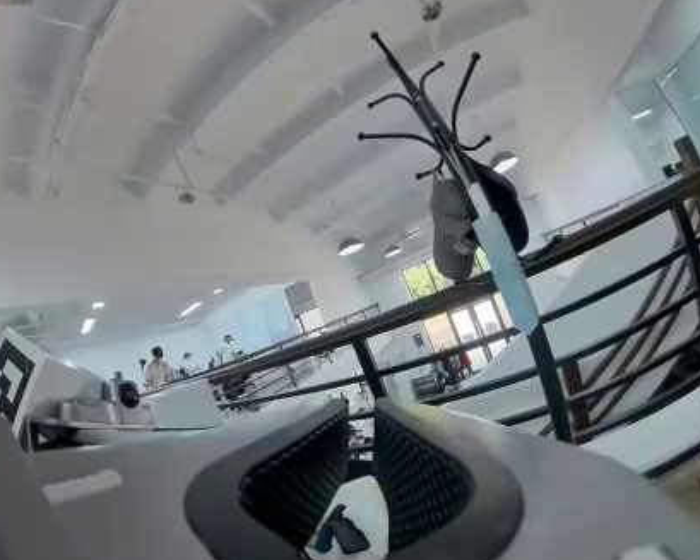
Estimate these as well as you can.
Operator: How far is point (326, 256) from where the picture was taken? Roughly is fine. Say it as you would aloud.
Robot: twenty feet
Operator: How far away does point (512, 225) sit from the point where this was shot? Roughly is fine. Say it as you would aloud.
Robot: two feet
Operator: Could you tell me how far apart point (534, 141) and point (326, 256) really are? Roughly is fine. Say it as you would aloud.
Robot: seventeen feet
Operator: Does the camera see point (255, 119) at a greater distance than point (317, 302)?
Robot: no
Operator: does point (257, 117) sit closer to the lens than point (534, 141) does
Robot: yes
